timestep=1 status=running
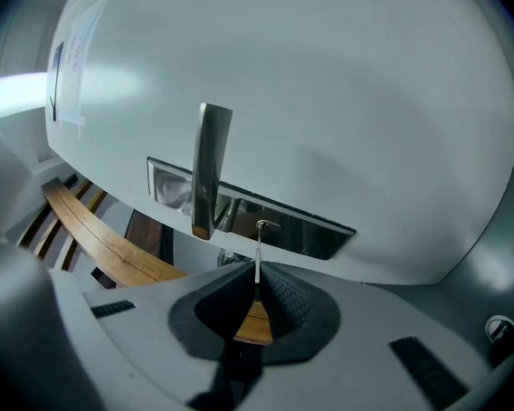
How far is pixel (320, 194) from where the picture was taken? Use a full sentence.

As far as I can tell, pixel (320, 194) is 0.176 meters from the camera.

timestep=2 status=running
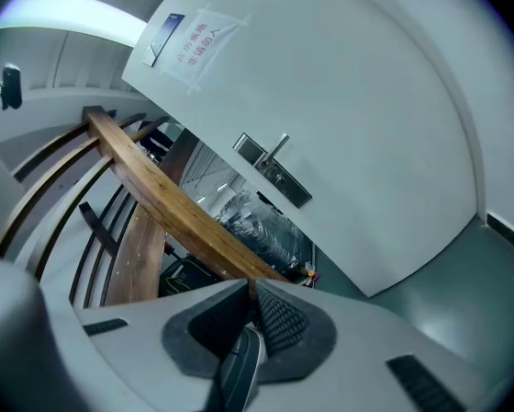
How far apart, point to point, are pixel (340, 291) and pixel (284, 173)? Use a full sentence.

Measured point to point, pixel (340, 291) and pixel (284, 173) are 1.046 meters apart.

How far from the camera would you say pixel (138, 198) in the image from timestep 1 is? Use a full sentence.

The camera depth at pixel (138, 198) in the image from timestep 1 is 0.238 meters.

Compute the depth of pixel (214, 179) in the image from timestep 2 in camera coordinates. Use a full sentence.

The distance from the camera to pixel (214, 179) in the image from timestep 2 comes out to 4.492 meters.

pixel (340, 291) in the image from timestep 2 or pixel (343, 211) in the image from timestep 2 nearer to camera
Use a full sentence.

Pixel (340, 291) in the image from timestep 2 and pixel (343, 211) in the image from timestep 2 differ in depth, and the closer of them is pixel (343, 211) in the image from timestep 2.

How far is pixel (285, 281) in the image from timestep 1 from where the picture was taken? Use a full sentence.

Along the camera's viewing axis, pixel (285, 281) in the image from timestep 1 is 0.080 meters out.

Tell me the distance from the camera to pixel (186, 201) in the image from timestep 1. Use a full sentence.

The photo places pixel (186, 201) in the image from timestep 1 at a depth of 0.213 meters.

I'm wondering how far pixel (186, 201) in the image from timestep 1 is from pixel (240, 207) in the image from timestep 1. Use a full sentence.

The direct distance between pixel (240, 207) in the image from timestep 1 and pixel (186, 201) in the image from timestep 1 works out to 0.095 meters.

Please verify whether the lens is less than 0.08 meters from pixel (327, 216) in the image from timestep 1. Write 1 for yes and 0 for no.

0

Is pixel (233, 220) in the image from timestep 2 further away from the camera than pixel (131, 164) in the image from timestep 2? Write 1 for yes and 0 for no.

1

